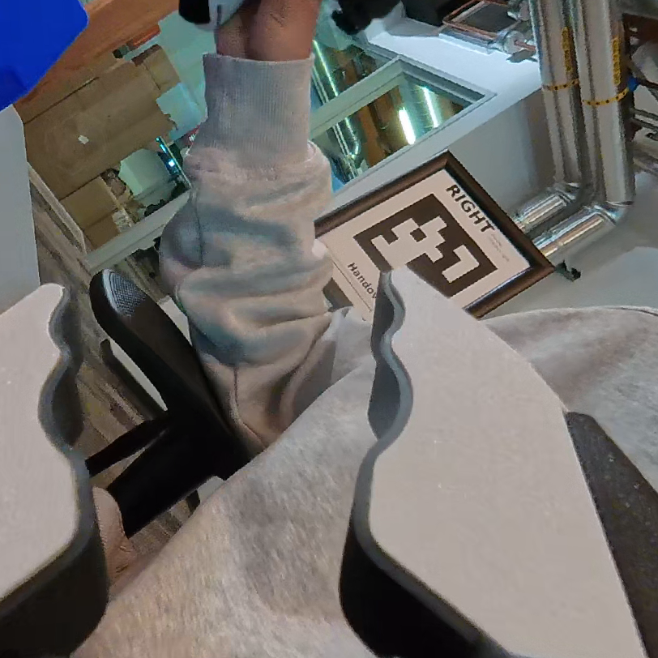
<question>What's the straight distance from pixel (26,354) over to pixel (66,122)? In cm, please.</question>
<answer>Around 465.4 centimeters.</answer>
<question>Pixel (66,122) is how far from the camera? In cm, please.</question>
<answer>Around 417.0 centimeters.</answer>
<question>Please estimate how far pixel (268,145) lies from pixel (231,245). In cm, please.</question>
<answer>Around 7.1 centimeters.</answer>
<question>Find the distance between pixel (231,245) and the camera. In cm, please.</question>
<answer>Around 44.6 centimeters.</answer>
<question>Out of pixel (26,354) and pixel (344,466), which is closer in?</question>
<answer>Pixel (26,354).</answer>
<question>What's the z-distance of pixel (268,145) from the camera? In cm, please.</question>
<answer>Around 42.8 centimeters.</answer>
